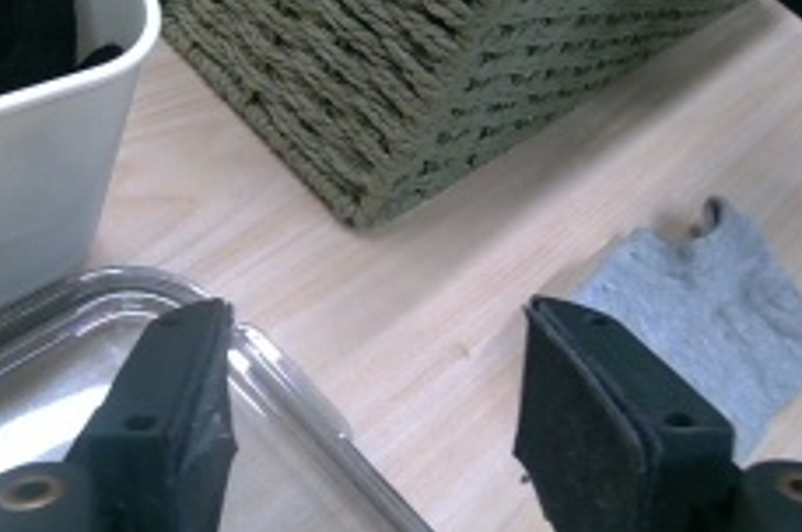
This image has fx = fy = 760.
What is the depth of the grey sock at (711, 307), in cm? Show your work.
Physical size ≈ 7.8 cm
Opposite edges: (635, 233), (796, 390)
Apparent size = √((796 - 635)² + (390 - 233)²) = 225 px
Distance from the camera = focal length · physical size / apparent size = 760 · 7.8 / 225 = 26.3 cm
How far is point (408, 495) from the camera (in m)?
0.202
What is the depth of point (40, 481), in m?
0.071
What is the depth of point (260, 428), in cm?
19.5
